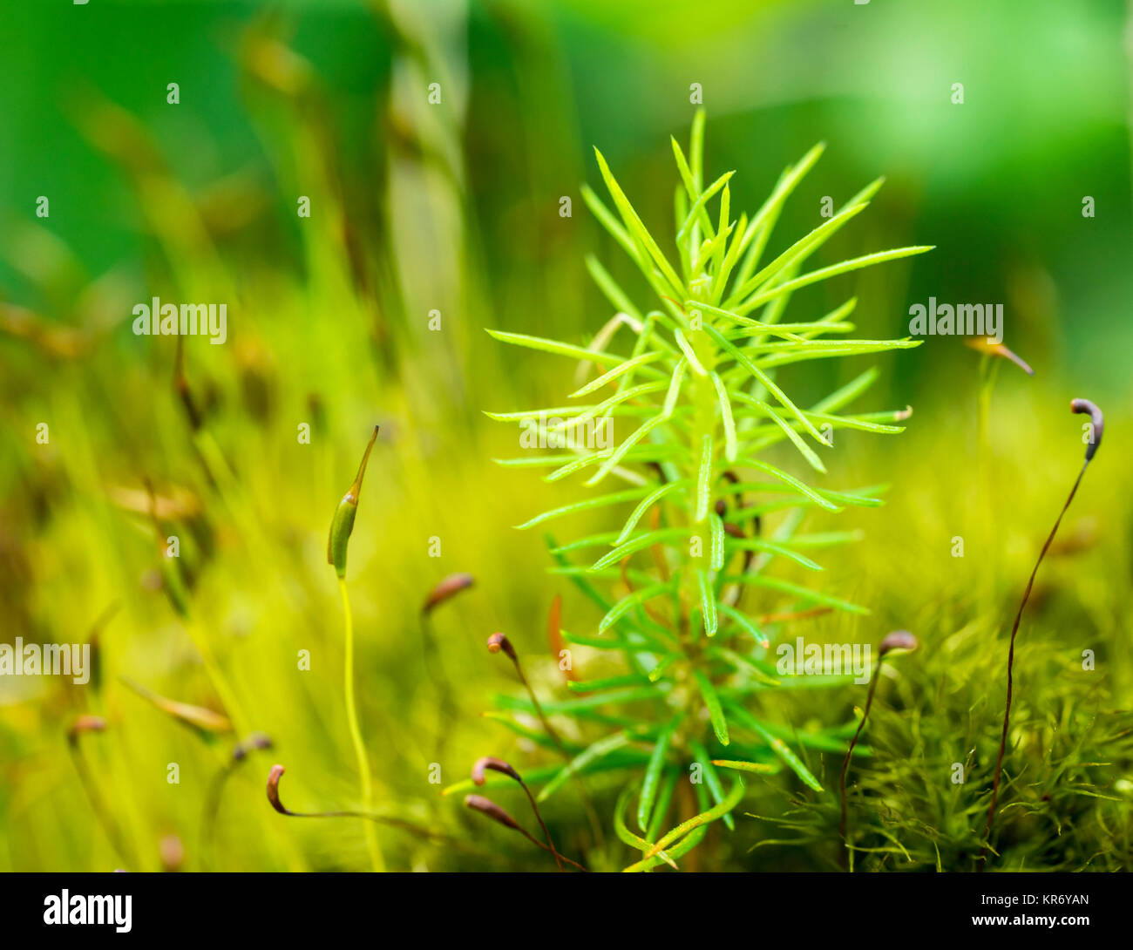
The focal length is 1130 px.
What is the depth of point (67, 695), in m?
0.059
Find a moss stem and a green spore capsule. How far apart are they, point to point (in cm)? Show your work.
Moss stem: at (357, 731), depth ≈ 4.9 cm
Green spore capsule: at (347, 517), depth ≈ 4.0 cm
Difference across the image ≈ 1.0 cm
Depth difference = 4.9 − 4.0 = 0.9 cm
Straight-line distance = √(difference across the image² + depth difference²) = √(1.0² + 0.9²) = 1.3 cm
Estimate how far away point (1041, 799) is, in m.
0.043
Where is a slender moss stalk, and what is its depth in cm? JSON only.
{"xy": [1027, 593], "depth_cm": 3.8}
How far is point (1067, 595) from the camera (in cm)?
5.9
